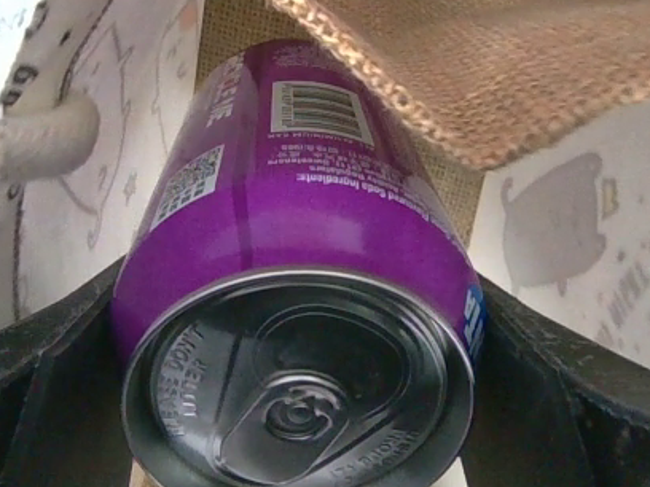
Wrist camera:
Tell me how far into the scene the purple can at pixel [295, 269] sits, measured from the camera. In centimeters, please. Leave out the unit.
8.3
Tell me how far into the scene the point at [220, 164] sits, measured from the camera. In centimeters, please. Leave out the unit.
10.0
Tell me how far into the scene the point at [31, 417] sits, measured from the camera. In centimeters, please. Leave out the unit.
7.7
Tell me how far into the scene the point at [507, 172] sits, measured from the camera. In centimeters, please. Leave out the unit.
22.0
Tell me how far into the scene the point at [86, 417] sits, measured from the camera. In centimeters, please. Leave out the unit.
9.6
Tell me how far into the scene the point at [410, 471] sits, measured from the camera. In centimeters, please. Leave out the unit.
10.7
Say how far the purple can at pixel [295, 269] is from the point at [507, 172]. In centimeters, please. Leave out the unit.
15.6
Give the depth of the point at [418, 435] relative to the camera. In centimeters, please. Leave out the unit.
10.3
